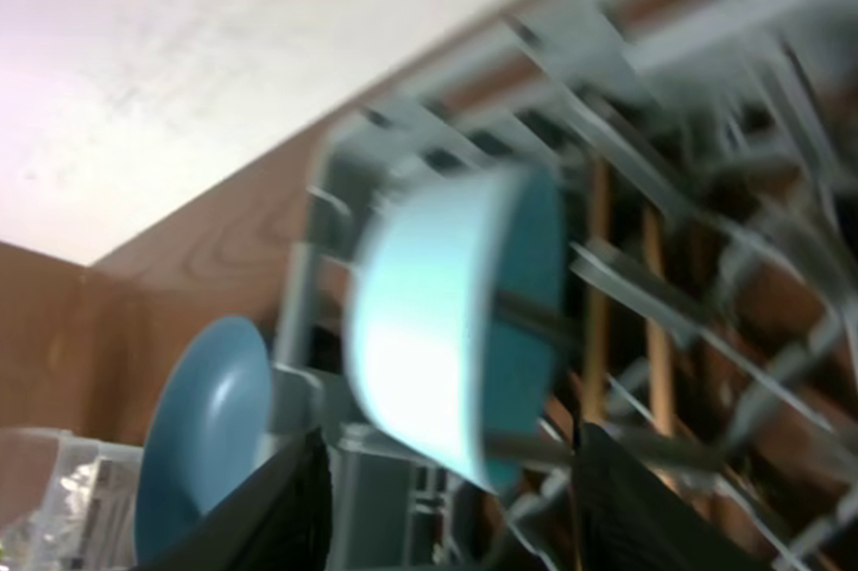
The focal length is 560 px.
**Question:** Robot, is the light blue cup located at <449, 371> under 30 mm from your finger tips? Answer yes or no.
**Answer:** no

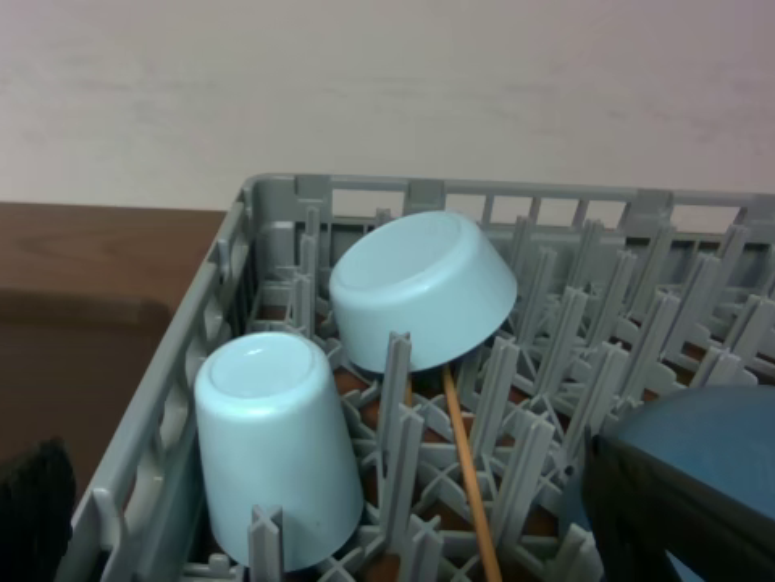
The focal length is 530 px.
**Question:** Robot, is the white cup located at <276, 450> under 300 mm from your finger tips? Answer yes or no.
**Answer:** yes

